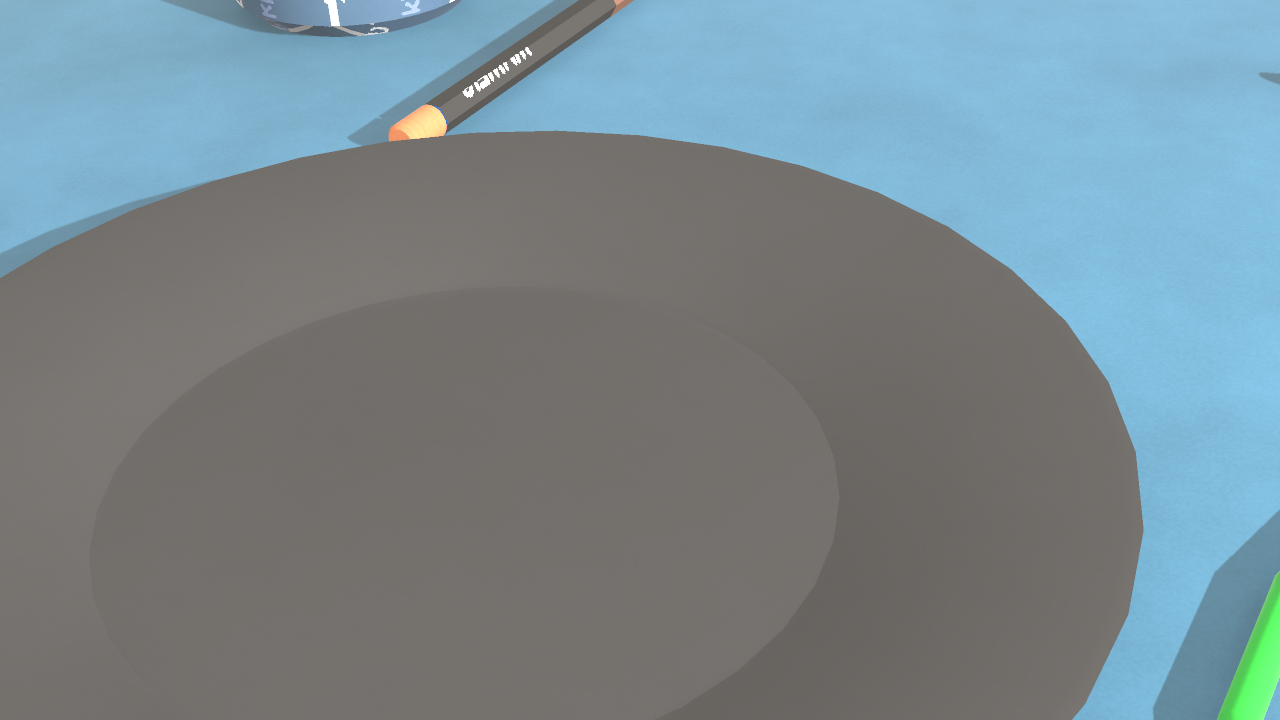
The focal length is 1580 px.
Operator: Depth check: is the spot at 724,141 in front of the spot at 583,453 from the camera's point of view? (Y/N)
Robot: N
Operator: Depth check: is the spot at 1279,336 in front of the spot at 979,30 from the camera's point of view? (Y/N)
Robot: Y
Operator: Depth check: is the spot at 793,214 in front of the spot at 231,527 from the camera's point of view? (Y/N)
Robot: N
